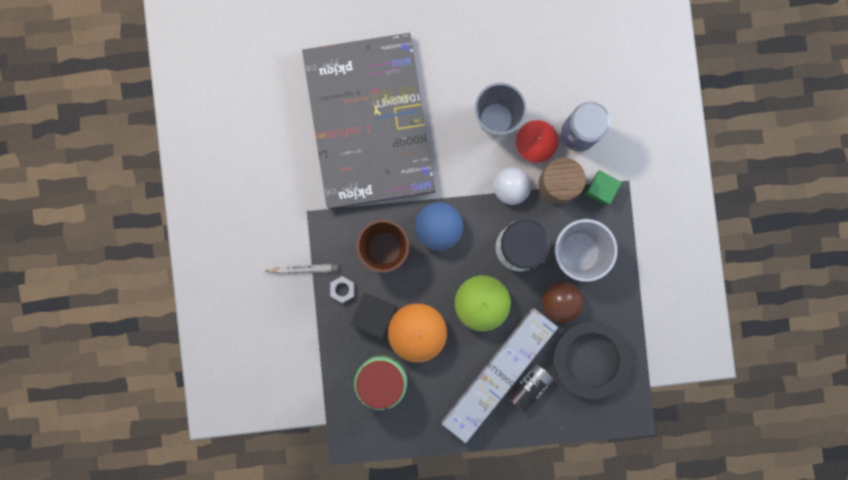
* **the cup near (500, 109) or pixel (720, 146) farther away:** pixel (720, 146)
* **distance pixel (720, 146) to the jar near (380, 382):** 1.17 m
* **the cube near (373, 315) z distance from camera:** 1.86 m
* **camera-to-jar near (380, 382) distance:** 1.81 m
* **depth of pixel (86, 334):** 2.69 m
